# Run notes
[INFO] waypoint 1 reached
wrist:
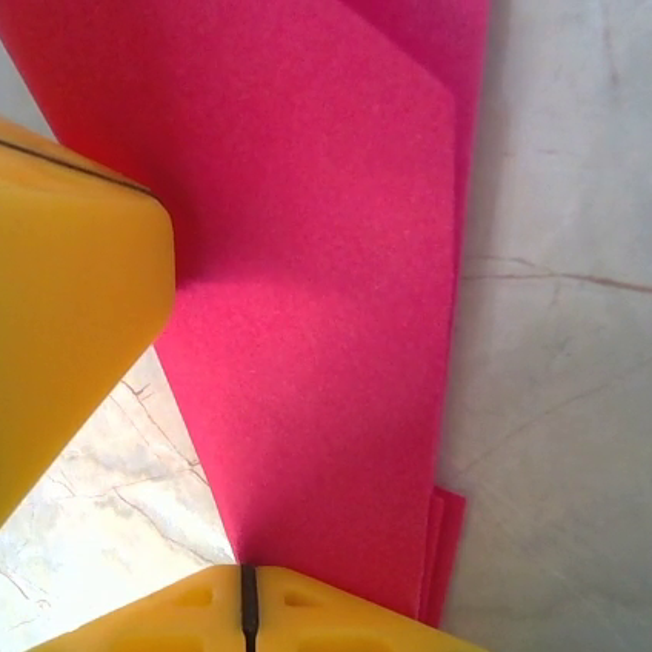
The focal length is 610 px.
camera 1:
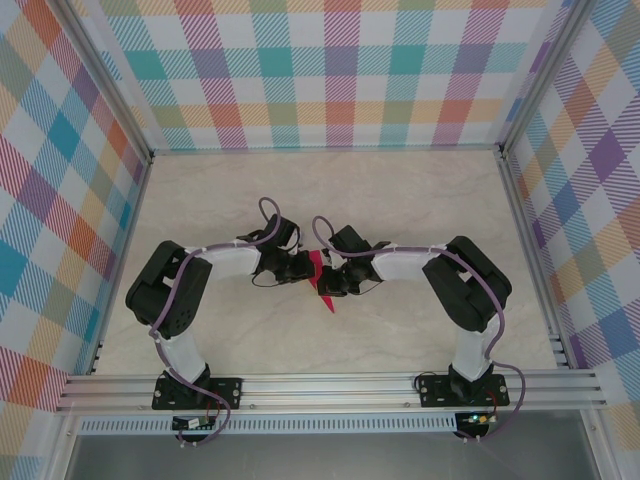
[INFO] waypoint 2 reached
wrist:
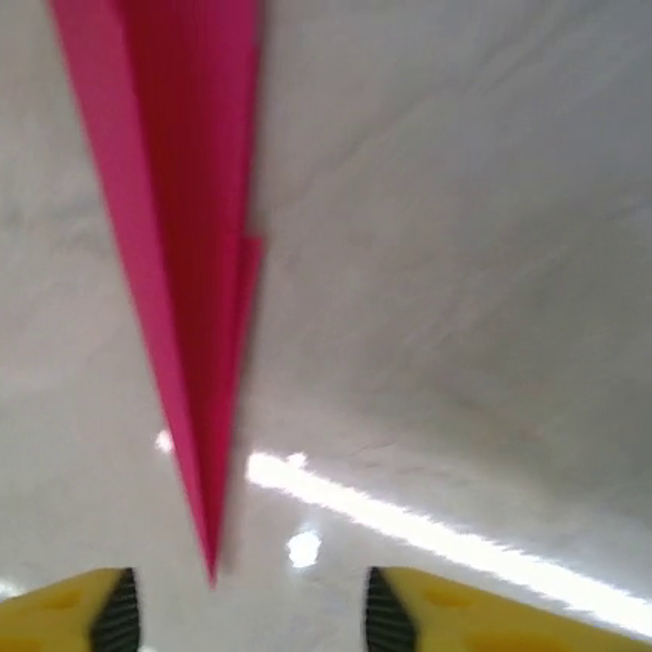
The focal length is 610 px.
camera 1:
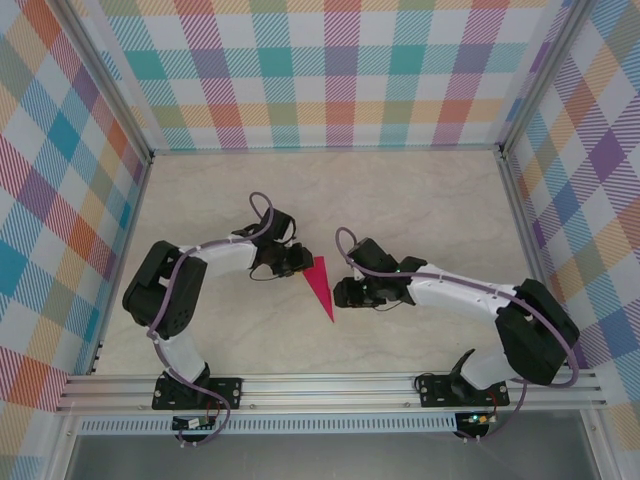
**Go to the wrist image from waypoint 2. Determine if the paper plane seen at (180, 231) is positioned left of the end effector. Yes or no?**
Yes.

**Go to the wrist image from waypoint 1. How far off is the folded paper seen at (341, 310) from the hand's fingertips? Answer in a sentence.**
The folded paper seen at (341, 310) is located 5.0 centimetres from the end effector's fingertips.

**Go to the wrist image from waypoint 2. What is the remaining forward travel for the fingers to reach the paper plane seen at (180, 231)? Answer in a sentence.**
Along the gripper's pointing direction, the paper plane seen at (180, 231) lies ahead of the fingertips by 8.4 centimetres.

